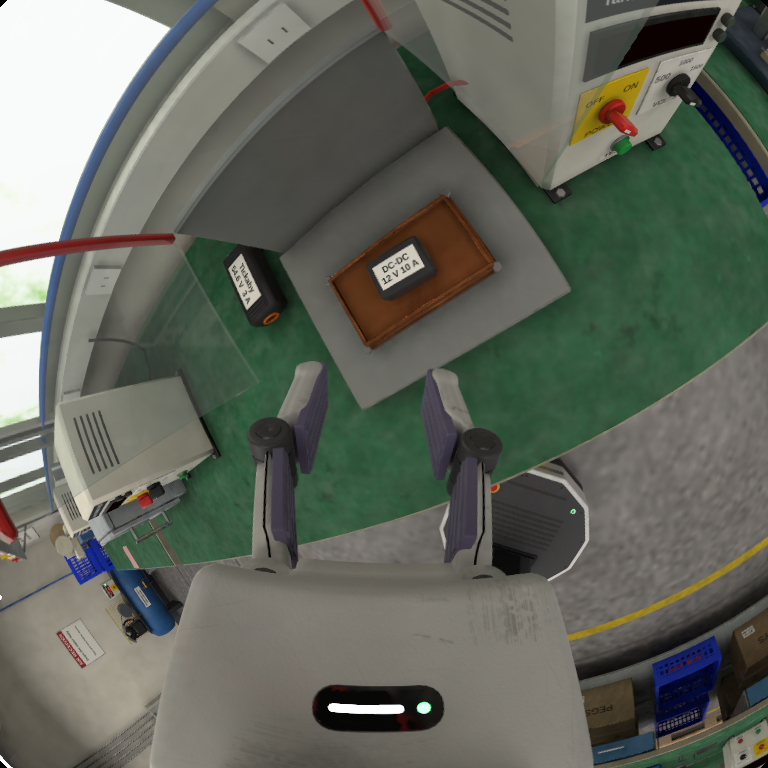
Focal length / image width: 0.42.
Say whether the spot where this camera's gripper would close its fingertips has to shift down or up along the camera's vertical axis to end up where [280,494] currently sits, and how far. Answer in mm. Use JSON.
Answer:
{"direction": "down", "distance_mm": 20}

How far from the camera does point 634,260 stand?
0.991ft

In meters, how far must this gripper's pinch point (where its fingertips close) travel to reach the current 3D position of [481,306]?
0.279

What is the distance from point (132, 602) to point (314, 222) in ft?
16.562

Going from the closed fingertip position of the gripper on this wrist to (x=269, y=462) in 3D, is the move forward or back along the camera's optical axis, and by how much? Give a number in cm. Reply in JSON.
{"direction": "back", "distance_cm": 4.7}

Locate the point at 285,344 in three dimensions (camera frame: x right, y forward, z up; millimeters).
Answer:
(-165, 524, 66)

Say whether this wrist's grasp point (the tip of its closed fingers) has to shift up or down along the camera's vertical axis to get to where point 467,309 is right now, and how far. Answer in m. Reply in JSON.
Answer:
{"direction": "up", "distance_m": 0.099}

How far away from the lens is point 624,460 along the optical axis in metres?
1.026

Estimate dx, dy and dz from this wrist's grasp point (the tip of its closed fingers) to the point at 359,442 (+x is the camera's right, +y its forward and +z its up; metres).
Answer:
(-0.035, 0.366, -0.082)

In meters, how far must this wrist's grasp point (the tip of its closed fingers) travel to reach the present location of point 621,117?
0.295

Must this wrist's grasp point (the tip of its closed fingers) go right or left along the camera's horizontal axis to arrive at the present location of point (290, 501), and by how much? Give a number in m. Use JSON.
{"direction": "left", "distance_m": 0.024}

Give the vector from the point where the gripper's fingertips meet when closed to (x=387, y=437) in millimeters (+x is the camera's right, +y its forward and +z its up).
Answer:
(9, 346, -71)

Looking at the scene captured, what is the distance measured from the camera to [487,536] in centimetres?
8.0

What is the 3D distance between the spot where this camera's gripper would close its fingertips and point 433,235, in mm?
290

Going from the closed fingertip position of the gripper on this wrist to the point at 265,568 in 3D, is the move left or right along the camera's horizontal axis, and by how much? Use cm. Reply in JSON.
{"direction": "left", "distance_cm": 2.2}

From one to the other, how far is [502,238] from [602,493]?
123.7cm

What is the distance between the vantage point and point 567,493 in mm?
910

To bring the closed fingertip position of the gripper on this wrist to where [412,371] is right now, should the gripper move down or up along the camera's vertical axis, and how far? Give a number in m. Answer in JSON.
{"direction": "up", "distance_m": 0.025}

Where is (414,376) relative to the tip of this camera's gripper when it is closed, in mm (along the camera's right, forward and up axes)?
(43, 280, 19)

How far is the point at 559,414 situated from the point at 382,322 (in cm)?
25.8
